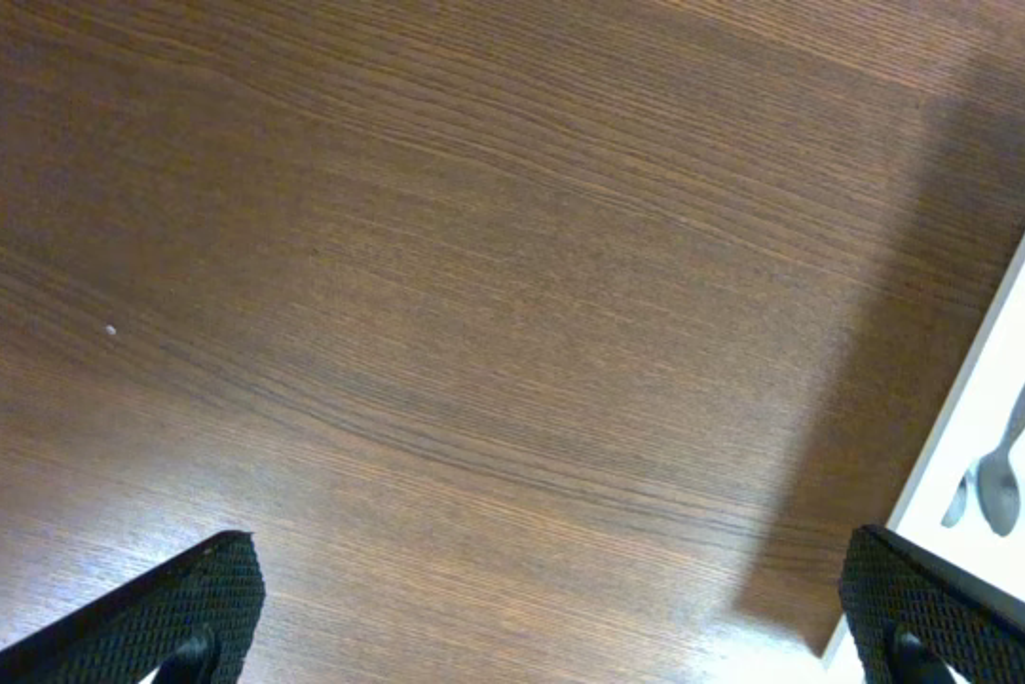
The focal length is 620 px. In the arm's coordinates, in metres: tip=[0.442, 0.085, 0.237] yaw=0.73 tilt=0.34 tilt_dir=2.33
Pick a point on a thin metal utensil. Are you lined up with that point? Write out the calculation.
Thin metal utensil: at (991, 477)
Going straight down, the gripper lands at: (558, 351)
Offset right in the image ~ 0.245 m
Offset up in the image ~ -0.067 m
Image right, in the arm's axes = (cos(yaw), sin(yaw)) = (cos(0.73), sin(0.73)) = (0.745, 0.667)
Image up, in the arm's axes = (-sin(yaw), cos(yaw)) = (-0.667, 0.745)
Move = offset right * image right + offset up * image up = 0.245 * (0.745, 0.667) + (-0.067) * (-0.667, 0.745) = (0.227, 0.114) m
Target = tip + move = (0.442, 0.085) + (0.227, 0.114) = (0.669, 0.199) m
Length of the move = sqrt(0.227**2 + 0.114**2) = 0.254 m
Lined up (within 0.02 m)? 0.254 >= 0.02, so no
